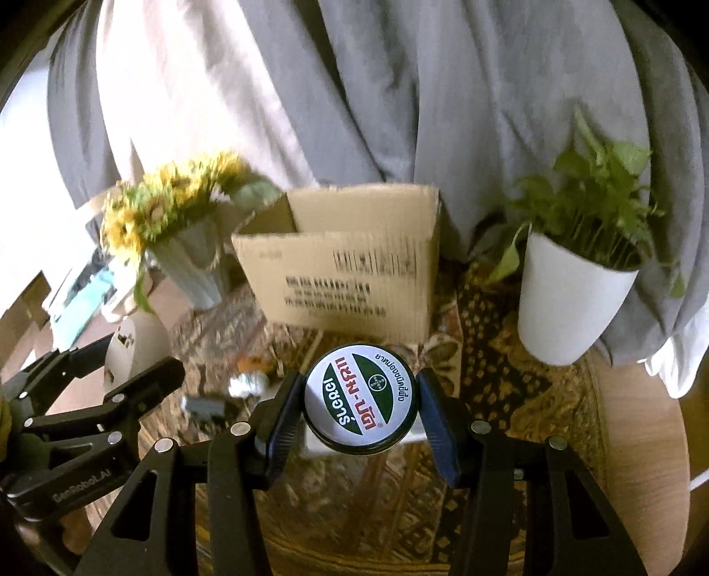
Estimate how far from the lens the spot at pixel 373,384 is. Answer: About 0.108 m.
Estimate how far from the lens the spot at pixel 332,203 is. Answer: About 0.387 m.
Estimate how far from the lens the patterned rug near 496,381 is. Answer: About 0.271 m.
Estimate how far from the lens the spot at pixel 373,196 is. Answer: About 0.362 m.
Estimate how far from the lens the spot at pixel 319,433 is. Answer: About 0.098 m.
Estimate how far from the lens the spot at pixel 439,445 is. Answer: About 0.080 m.
